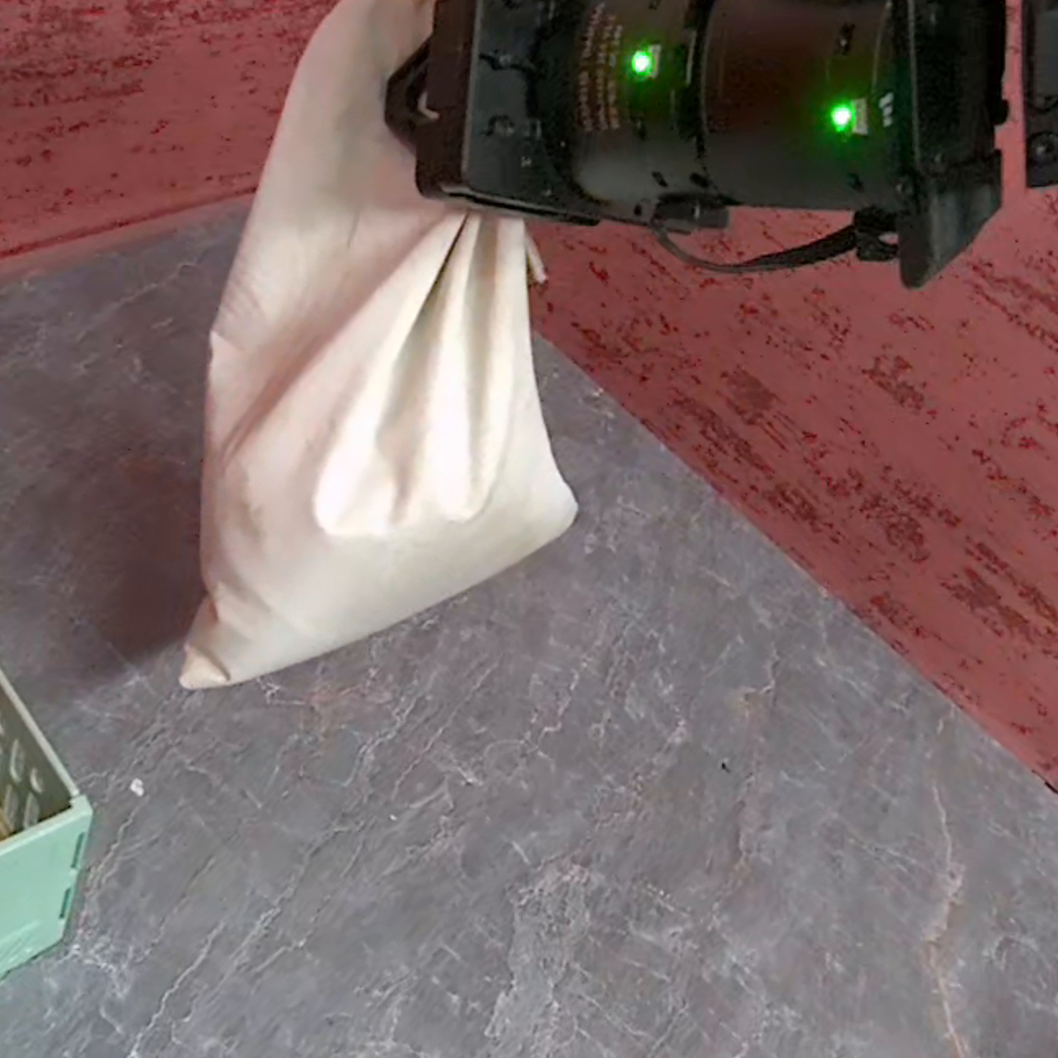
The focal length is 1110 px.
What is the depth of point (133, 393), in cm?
59.9
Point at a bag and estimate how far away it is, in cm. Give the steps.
Pixel: (380, 479)
Opposite edges: (222, 306), (529, 333)
Size in pixels = sqrt((529 - 222)^2 + (333 - 306)^2) = 308 px
Actual size: about 10.2 cm
Distance from the camera = focal length * actual size / size in pixels = 1110 * 10.2 / 308 = 36.8 cm
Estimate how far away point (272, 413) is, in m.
0.366
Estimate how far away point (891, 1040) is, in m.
0.534
